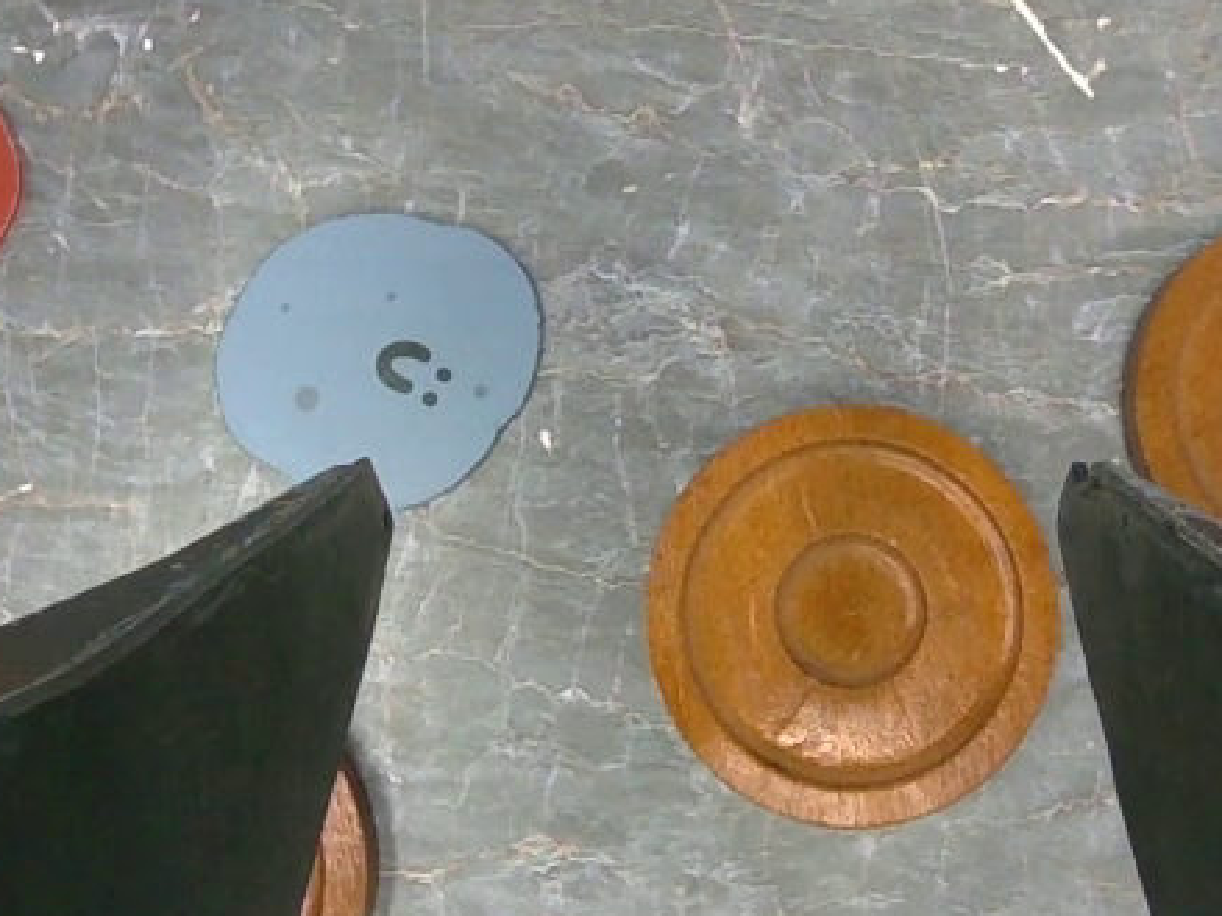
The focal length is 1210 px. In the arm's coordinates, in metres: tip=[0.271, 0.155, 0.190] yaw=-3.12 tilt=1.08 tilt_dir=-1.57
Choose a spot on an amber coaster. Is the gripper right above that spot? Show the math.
Amber coaster: at (847, 577)
Going straight down, the gripper lands at: (709, 541)
Gap right in the picture: about 0.037 m
Gap up in the picture: about -0.010 m
Picture right, in the arm's axes = (cos(yaw), sin(yaw)) = (cos(-3.12), sin(-3.12)) = (-1.000, -0.022)
Picture up, in the arm's axes = (-sin(yaw), cos(yaw)) = (0.022, -1.000)
Move = gap right * picture right + gap up * picture up = 0.037 * (-1.000, -0.022) + (-0.010) * (0.022, -1.000) = (-0.037, 0.009) m
Goal = tip + move = (0.271, 0.155) + (-0.037, 0.009) = (0.234, 0.164) m
Distance to move = sqrt((-0.037)^2 + 0.009^2) = 0.038 m
Lined up (within 0.02 m)? 0.038 >= 0.02, so no
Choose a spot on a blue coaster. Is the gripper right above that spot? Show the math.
Blue coaster: at (379, 335)
Going straight down, the gripper lands at: (709, 541)
Gap right in the picture: about -0.092 m
Gap up in the picture: about 0.057 m
Picture right, in the arm's axes = (cos(yaw), sin(yaw)) = (cos(-3.12), sin(-3.12)) = (-1.000, -0.022)
Picture up, in the arm's axes = (-sin(yaw), cos(yaw)) = (0.022, -1.000)
Move = gap right * picture right + gap up * picture up = -0.092 * (-1.000, -0.022) + 0.057 * (0.022, -1.000) = (0.093, -0.055) m
Goal = tip + move = (0.271, 0.155) + (0.093, -0.055) = (0.364, 0.100) m
Distance to move = sqrt(0.093^2 + (-0.055)^2) = 0.108 m
Lined up (within 0.02 m)? 0.108 >= 0.02, so no
